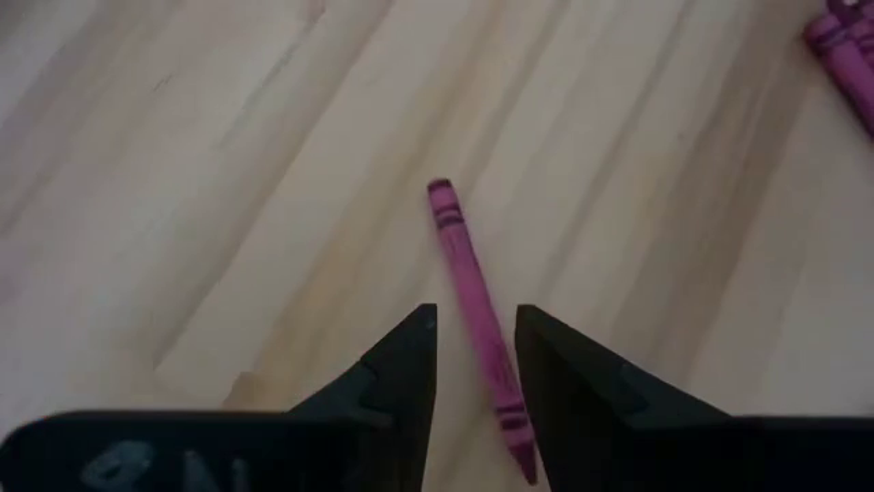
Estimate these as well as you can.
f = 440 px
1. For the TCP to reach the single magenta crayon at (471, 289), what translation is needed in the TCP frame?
Left 0.0in, then up 0.0in, then forward 0.8in.
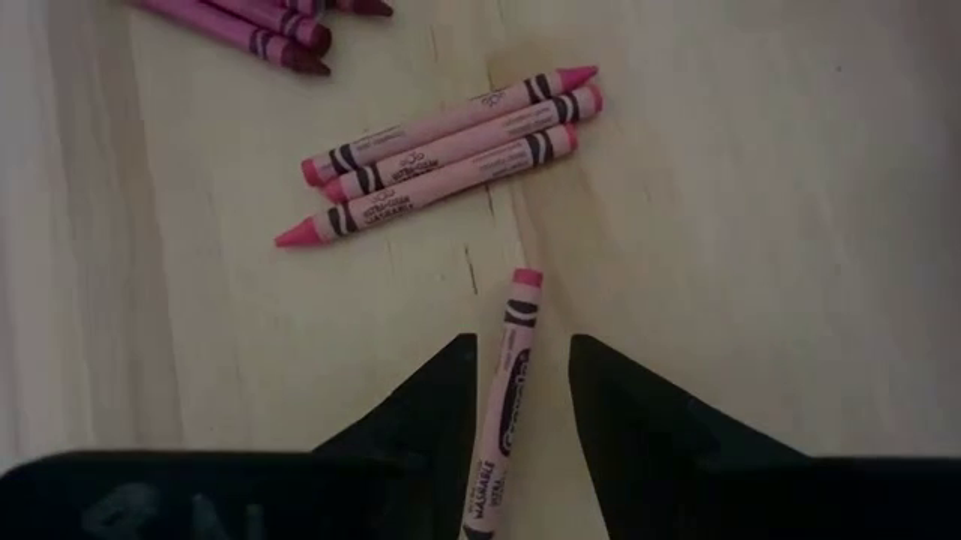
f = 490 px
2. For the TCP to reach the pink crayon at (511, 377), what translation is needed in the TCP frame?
Left 0.1in, then down 0.6in, then forward 0.7in.
